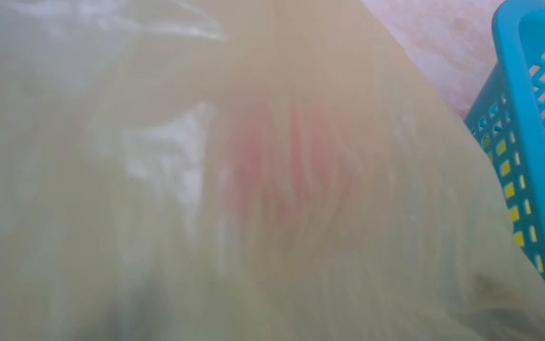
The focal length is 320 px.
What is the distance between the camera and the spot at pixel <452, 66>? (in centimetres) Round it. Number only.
27
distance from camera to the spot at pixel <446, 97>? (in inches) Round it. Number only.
10
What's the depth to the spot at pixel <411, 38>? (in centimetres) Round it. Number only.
28
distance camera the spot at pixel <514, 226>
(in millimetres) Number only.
139
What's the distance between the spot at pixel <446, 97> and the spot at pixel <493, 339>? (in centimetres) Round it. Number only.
22
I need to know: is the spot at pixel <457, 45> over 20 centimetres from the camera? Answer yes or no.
Yes.
